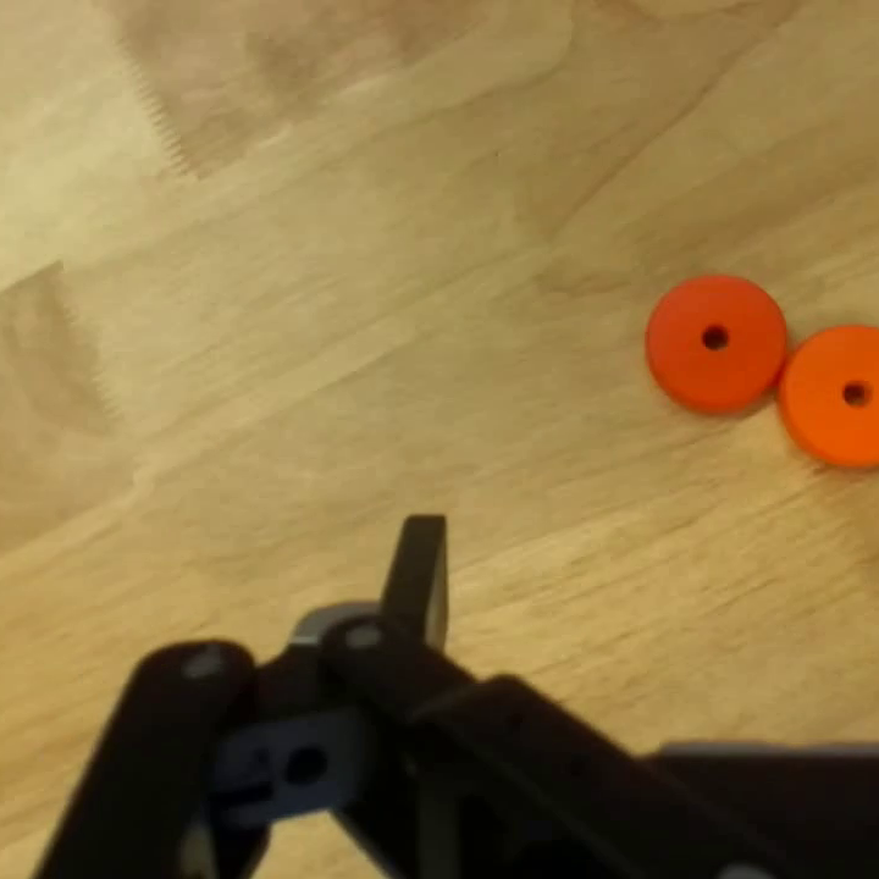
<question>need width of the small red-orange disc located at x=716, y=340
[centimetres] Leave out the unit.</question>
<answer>3.6</answer>
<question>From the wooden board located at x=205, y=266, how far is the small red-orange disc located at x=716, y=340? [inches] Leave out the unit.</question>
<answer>5.9</answer>
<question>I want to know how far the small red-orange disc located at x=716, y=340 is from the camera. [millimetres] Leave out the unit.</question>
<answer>241</answer>
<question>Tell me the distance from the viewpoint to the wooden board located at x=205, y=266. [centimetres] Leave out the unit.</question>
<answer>26.7</answer>
